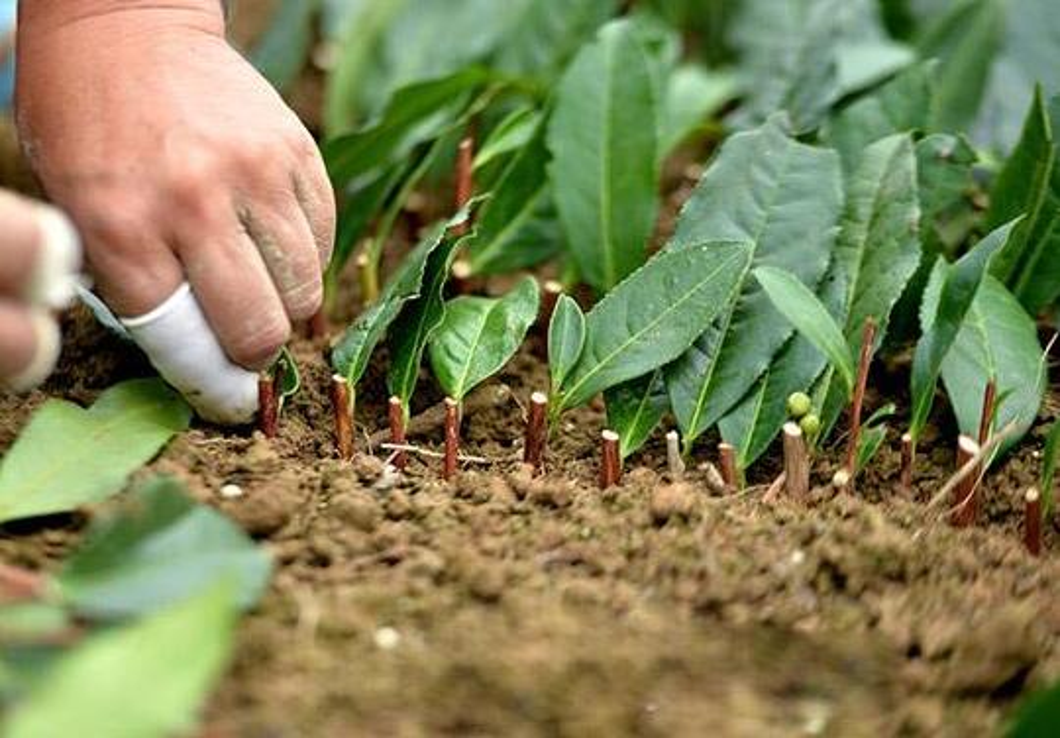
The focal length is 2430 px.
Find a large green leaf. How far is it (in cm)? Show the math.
Position in the image: (778, 234)
Opposite edges: (691, 442), (782, 124)
Apparent span = √((782 - 691)² + (442 - 124)²) = 331 px
Actual span ≈ 8.9 cm
Distance = focal length · actual span / apparent span = 2430 · 8.9 / 331 = 65.3 cm
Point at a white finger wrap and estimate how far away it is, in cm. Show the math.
Position in the image: (195, 360)
Opposite edges: (152, 311), (248, 421)
Apparent span = √((248 - 152)² + (421 - 311)²) = 146 px
Actual span ≈ 3.5 cm
Distance = focal length · actual span / apparent span = 2430 · 3.5 / 146 = 58.3 cm
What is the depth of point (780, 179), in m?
0.657
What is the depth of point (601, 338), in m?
0.630
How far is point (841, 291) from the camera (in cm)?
64.3
